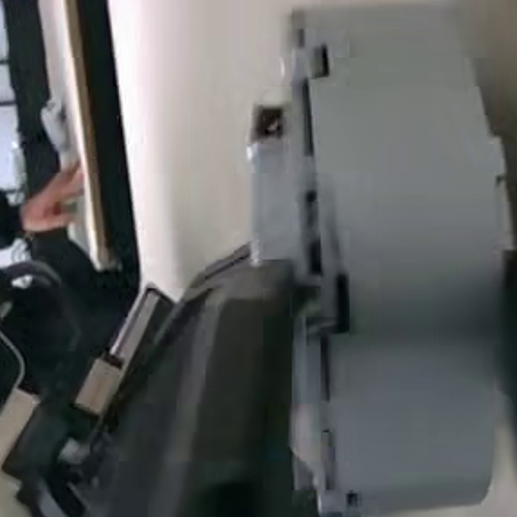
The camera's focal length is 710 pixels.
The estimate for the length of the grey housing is 78 mm.
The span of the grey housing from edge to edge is 27 mm.
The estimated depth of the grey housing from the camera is 89 mm.
